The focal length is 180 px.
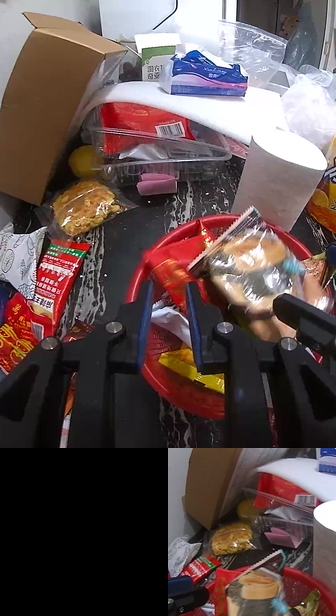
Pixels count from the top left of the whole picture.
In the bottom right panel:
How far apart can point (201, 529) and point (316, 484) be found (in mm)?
308

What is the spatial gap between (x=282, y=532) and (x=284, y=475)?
98mm

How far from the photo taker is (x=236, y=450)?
25.2 cm

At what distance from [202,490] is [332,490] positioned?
0.23m

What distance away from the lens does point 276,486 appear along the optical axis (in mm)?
345

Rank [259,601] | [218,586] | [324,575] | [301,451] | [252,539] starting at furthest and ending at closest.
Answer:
[301,451]
[252,539]
[218,586]
[324,575]
[259,601]

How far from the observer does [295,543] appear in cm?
30.2

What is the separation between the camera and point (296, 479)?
272 mm

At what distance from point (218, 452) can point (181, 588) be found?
215 mm

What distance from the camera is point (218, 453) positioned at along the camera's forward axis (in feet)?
0.88

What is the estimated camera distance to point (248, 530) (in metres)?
0.35

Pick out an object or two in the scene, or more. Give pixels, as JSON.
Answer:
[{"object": "clear snack packet", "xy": [260, 608]}]

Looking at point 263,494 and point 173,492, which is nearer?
point 263,494

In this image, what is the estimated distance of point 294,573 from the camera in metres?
0.19

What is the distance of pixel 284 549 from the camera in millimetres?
312

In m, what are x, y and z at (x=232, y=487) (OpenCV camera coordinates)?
(-0.040, -0.087, 0.334)

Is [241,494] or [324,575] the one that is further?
[241,494]

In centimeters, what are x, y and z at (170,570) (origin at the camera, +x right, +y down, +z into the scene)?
(-16.0, 6.5, 30.8)
